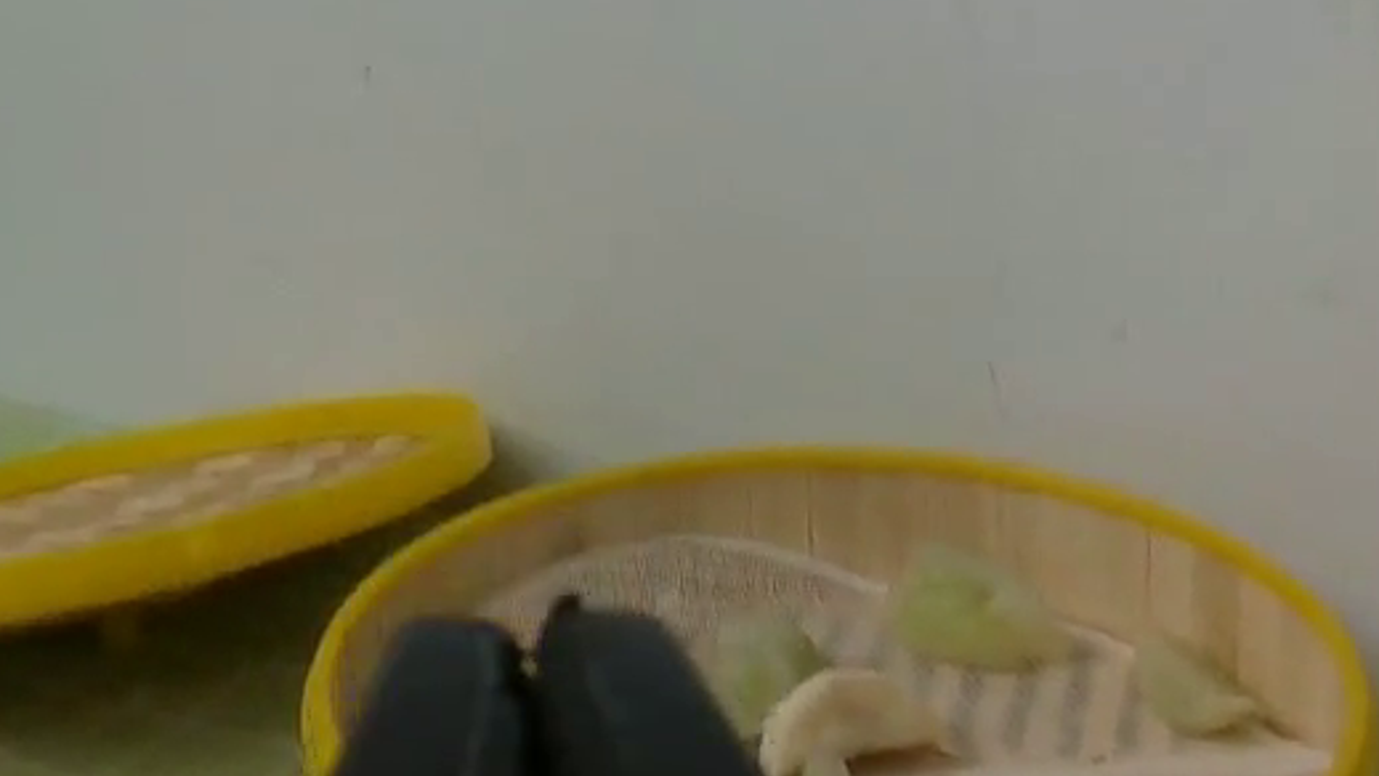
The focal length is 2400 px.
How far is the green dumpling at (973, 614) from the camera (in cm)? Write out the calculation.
True span ≈ 5.2 cm
Endpoints: (895, 590), (1075, 647)
Span in pixels = sqrt((1075 - 895)^2 + (647 - 590)^2) = 189 px
Depth = focal length * true span / span in pixels = 2400 * 5.2 / 189 = 66.0 cm
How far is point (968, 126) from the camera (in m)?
0.704
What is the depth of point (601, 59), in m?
0.776
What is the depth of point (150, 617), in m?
0.805
